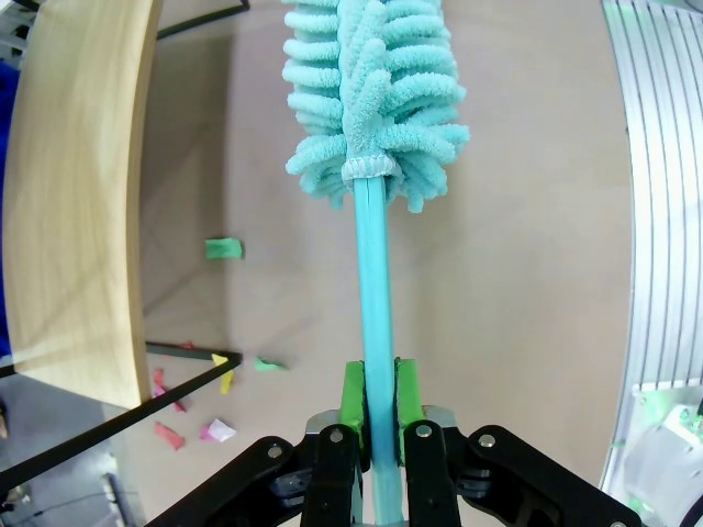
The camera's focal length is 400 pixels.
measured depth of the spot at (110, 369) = 9.9 inches
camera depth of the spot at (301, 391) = 15.5 inches
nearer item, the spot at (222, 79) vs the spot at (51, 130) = The spot at (51, 130)
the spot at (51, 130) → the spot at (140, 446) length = 16.2 inches
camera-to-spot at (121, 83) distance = 9.3 inches
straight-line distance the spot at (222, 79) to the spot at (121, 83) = 6.9 inches
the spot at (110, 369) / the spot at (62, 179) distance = 6.2 inches
